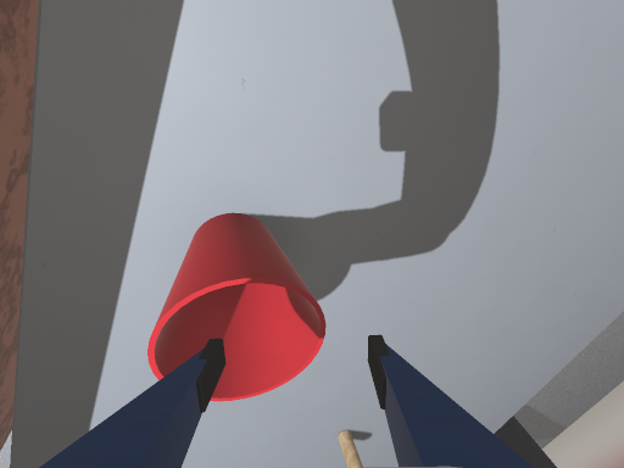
From the cylinder @ (349, 450) to pixel (11, 61) it is 25.7 inches.
The depth at the cylinder @ (349, 450) is 16.6 inches.
Between pixel (324, 440) and pixel (67, 363), the one closer to the camera is pixel (67, 363).
From the viewpoint of this photo, the cup @ (240, 313) is 8.8 inches away.
The distance from the camera to pixel (591, 252) exceeds that to pixel (594, 174) by 3.0 inches.
Pixel (338, 435) appears at a camera distance of 17.5 inches.
The photo places pixel (101, 173) at a depth of 7.3 inches.
The estimated depth of pixel (11, 61) from the camera is 13.5 inches.
